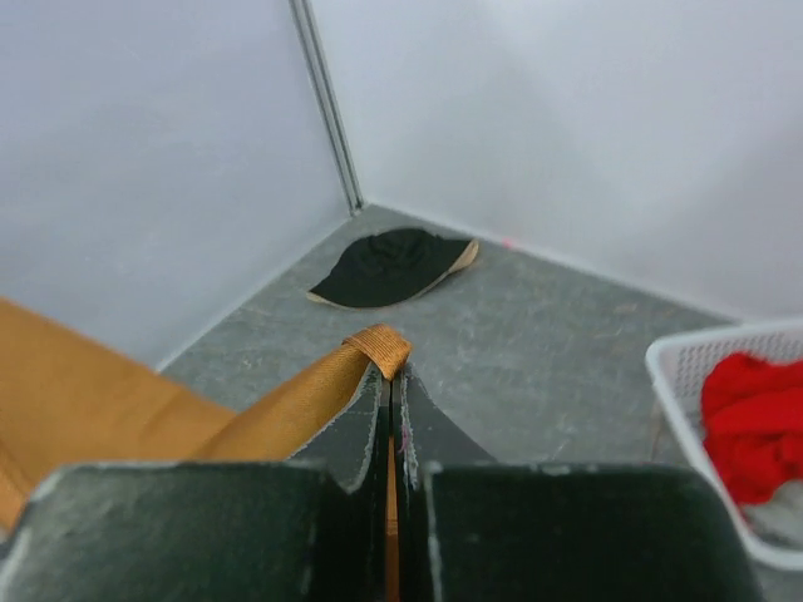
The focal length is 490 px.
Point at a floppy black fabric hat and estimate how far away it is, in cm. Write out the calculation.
Location: (385, 269)
Edges: (313, 288), (478, 244)
Apparent size = sqrt((478 - 313)^2 + (288 - 244)^2) = 171 px
Actual size ≈ 32.2 cm
Distance = focal length * actual size / apparent size = 490 * 32.2 / 171 = 92.3 cm
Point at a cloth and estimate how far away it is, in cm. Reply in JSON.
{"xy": [750, 394], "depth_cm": 56.4}
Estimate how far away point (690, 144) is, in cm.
63.3
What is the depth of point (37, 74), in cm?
66.0
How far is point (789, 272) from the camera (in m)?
0.650
